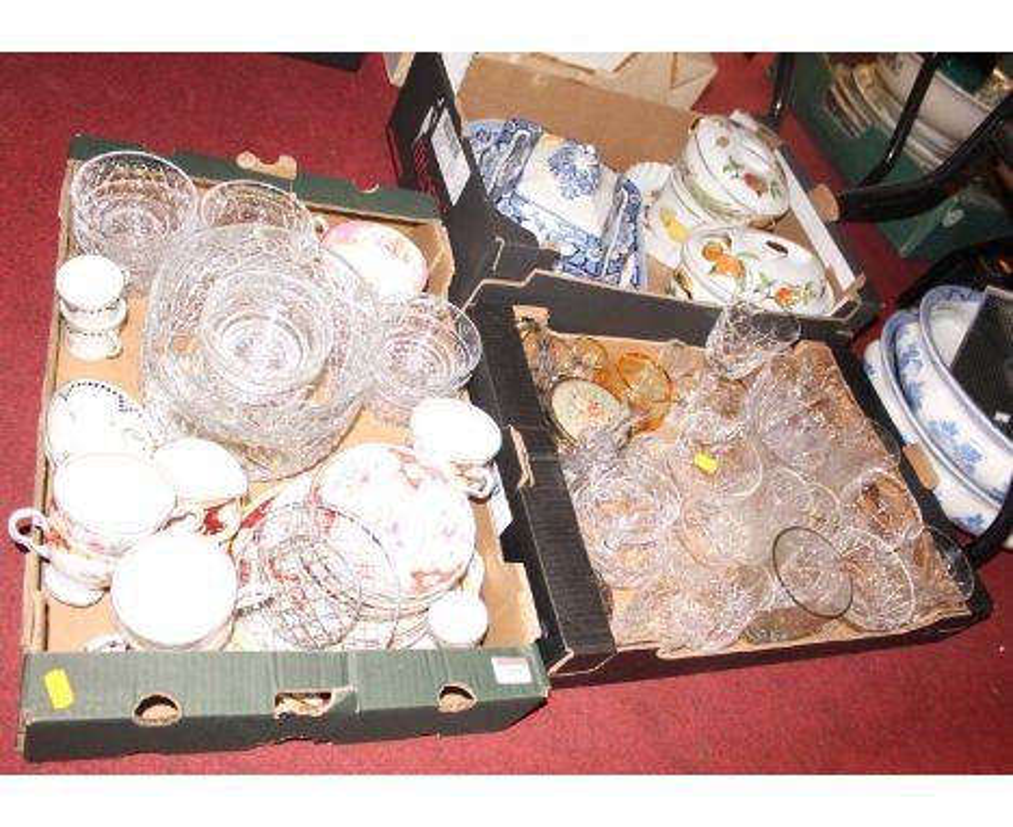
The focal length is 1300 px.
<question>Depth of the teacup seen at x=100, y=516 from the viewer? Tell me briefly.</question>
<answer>Somewhere near 1.055 m.</answer>
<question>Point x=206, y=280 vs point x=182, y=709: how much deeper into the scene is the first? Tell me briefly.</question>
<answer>0.222 m behind.</answer>
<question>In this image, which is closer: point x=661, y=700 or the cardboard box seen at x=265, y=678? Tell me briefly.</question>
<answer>It looks like the cardboard box seen at x=265, y=678 is nearer.</answer>
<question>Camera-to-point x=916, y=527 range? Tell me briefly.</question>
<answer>Depth: 1.523 m.</answer>
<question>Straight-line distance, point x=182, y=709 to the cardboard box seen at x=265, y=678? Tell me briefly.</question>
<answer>Just about 0.070 m.</answer>
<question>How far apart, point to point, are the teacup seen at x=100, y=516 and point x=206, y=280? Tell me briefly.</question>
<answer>Best guess: 0.284 m.</answer>
